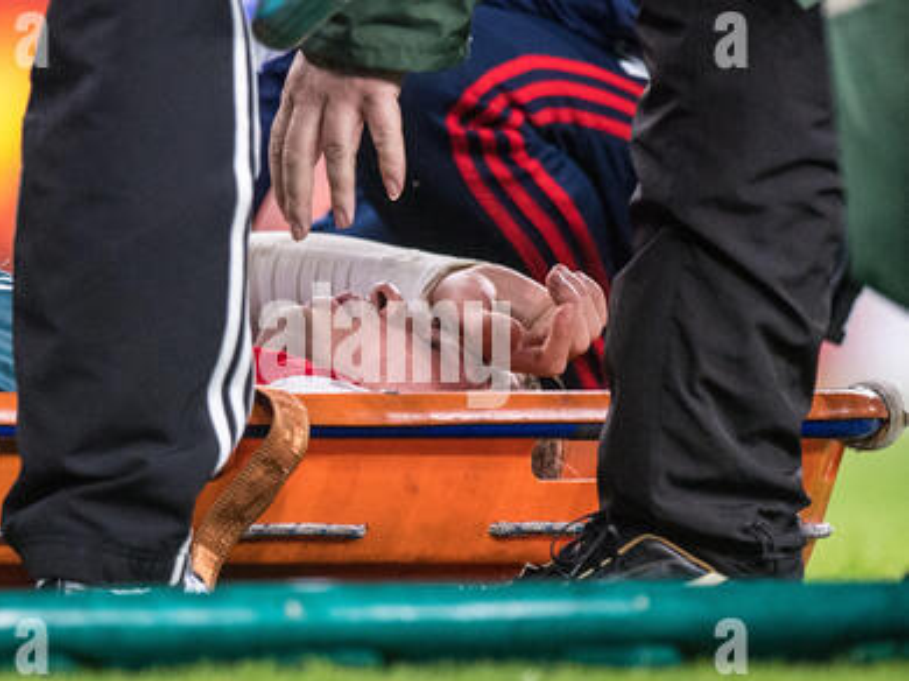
- the injured player lying on stretcher at (x=341, y=318) depth estimate (m): 2.5
- distance from camera to the orange stretcher at (x=385, y=486) (m): 2.3
- measured distance the injured player lying on stretcher at (x=341, y=318) to the leather strap on stretcher at (x=252, y=483) (m): 0.4
- the point at (x=457, y=129) vs the point at (x=786, y=71) nearer camera: point at (x=786, y=71)
- closer to viewer the point at (x=856, y=1) vs the leather strap on stretcher at (x=252, y=483): point at (x=856, y=1)
